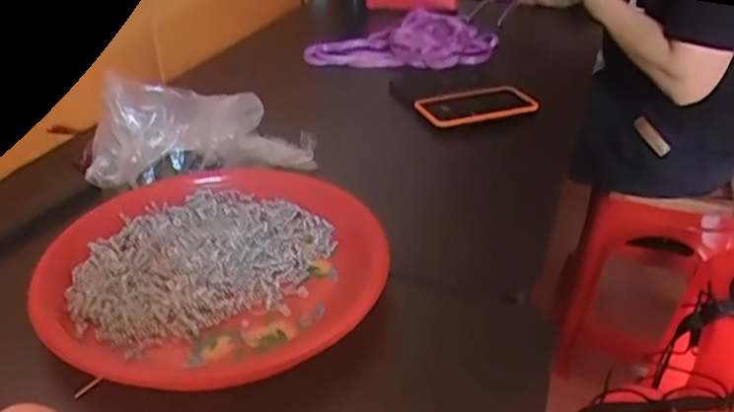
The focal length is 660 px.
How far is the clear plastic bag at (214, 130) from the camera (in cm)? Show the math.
Edge pixels: (94, 133), (316, 165)
Actual span ≈ 19.7 cm
Span in the image = √((316 - 94)² + (165 - 133)²) = 224 px
Depth = focal length · actual span / span in the image = 660 · 19.7 / 224 = 58.0 cm
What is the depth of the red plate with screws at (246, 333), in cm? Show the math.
Edge pixels: (27, 301), (389, 259)
Actual span ≈ 26.8 cm
Span in the image = √((389 - 27)² + (301 - 259)²) = 364 px
Depth = focal length · actual span / span in the image = 660 · 26.8 / 364 = 48.6 cm
